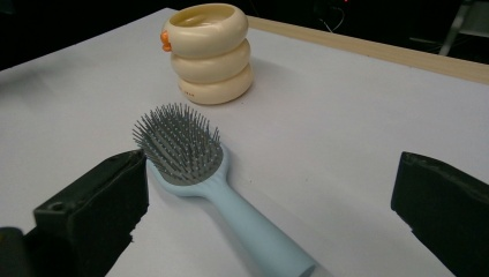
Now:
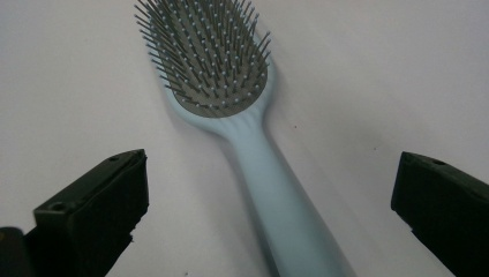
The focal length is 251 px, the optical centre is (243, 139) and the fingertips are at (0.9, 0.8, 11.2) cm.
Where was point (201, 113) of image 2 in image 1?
[183, 184]
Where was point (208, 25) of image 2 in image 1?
[179, 131]
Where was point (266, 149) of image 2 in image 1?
[232, 195]
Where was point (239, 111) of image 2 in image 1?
[209, 176]
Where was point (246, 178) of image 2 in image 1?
[225, 217]
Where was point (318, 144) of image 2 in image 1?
[269, 187]
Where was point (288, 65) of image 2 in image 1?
[237, 148]
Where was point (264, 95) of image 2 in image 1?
[224, 163]
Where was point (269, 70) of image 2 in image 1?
[223, 149]
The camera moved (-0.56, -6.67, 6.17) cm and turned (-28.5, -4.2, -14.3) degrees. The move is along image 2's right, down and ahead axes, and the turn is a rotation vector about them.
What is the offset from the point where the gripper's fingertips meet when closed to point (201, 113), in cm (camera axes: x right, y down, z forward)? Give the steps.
Match in image 1: (183, 184)
Lens distortion: small
Without the rotation = (183, 184) rotated by (28.5, 4.2, 14.3) degrees = (206, 42)
Disparity in y = 42 - 113 = -71 px
Pixels from centre = 42 - 139 = -97 px
Depth = (focal length · move down - pixels from centre · move ahead) / disparity = (251 · (-6.67) - (-97) · 6.17) / (-71) = (-1674.17 - (-598.49)) / (-71) = -1075.68 / (-71) = 15.2 cm
Right of the camera = (x - centre x) · depth / focal length = (201 - 243) · 15.2 / 251 = -2.5 cm
Down from the camera = (y - centre y) · depth / focal length = (113 - 139) · 15.2 / 251 = -1.6 cm
From the fingertips = (right, down, depth) - fingertips = (-2.5, -1.6, 15.2) - (0.9, 0.8, 11.2) = (-3.4, -2.4, 4.0) cm
Between the fingers? no
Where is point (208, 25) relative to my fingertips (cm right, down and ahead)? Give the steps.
Match in image 1: (179, 131)
Lens distortion: small
Without the rotation = (179, 131) rotated by (28.5, 4.2, 14.3) degrees = (211, -22)
Disparity in y = -22 - 25 = -47 px
Pixels from centre = -22 - 139 = -161 px
Depth = (focal length · move down - pixels from centre · move ahead) / disparity = (251 · (-6.67) - (-161) · 6.17) / (-47) = (-1674.17 - (-993.37)) / (-47) = -680.8 / (-47) = 14.5 cm
Right of the camera = (x - centre x) · depth / focal length = (208 - 243) · 14.5 / 251 = -2.0 cm
Down from the camera = (y - centre y) · depth / focal length = (25 - 139) · 14.5 / 251 = -6.6 cm
From the fingertips = (right, down, depth) - fingertips = (-2.0, -6.6, 14.5) - (0.9, 0.8, 11.2) = (-2.9, -7.4, 3.3) cm
Between the fingers? no
